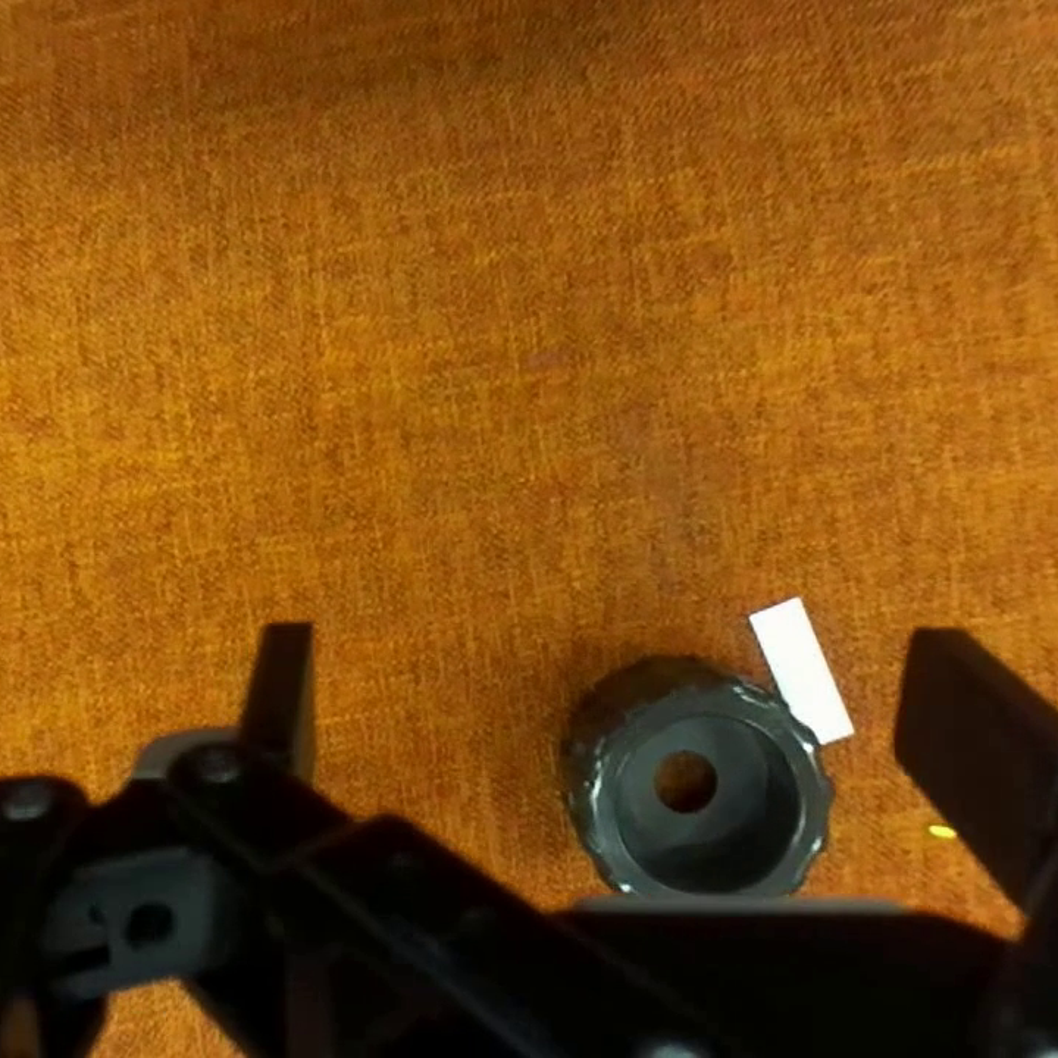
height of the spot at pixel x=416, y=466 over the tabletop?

It's 0.0 cm up.

